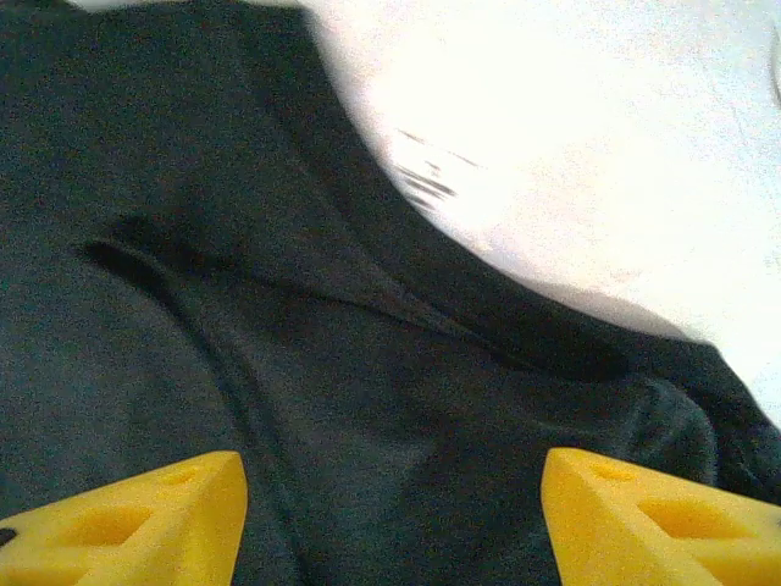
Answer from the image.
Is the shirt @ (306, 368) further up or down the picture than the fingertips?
Up

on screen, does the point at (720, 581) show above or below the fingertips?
Below

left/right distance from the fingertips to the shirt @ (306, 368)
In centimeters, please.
2.7 cm to the left

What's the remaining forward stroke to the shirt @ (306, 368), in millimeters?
Roughly 60 mm

